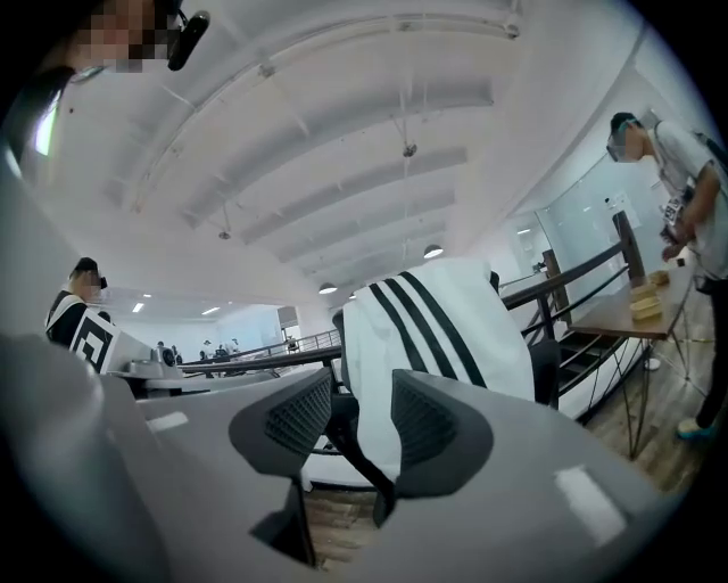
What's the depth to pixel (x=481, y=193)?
293.1 cm
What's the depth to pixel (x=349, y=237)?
470.5 cm
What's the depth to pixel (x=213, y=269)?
312.0 cm
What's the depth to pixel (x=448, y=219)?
472.9 cm
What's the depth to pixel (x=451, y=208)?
429.4 cm
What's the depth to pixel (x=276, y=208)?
311.6 cm
